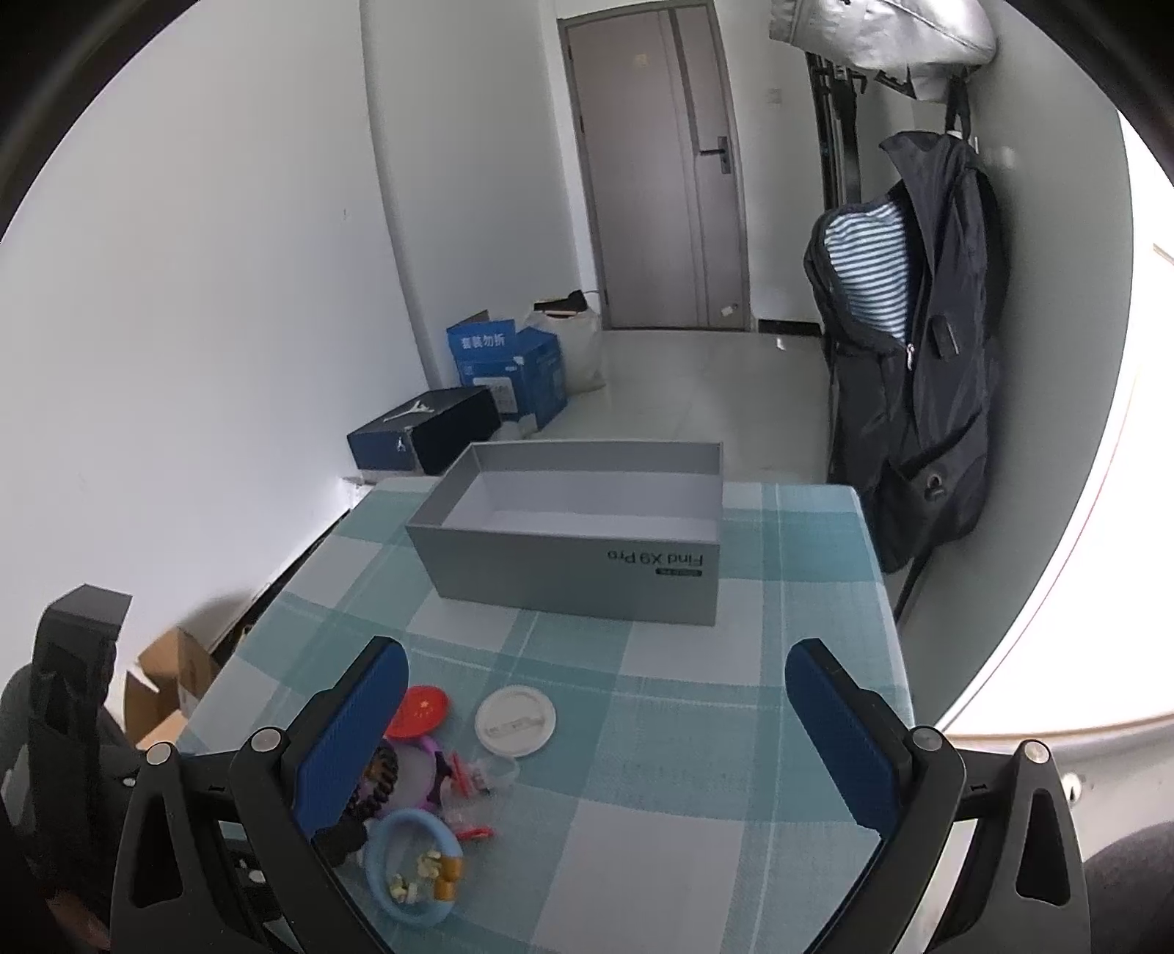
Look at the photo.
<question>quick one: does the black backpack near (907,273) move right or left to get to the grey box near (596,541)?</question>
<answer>Left</answer>
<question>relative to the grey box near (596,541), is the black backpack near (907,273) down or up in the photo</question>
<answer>Up</answer>
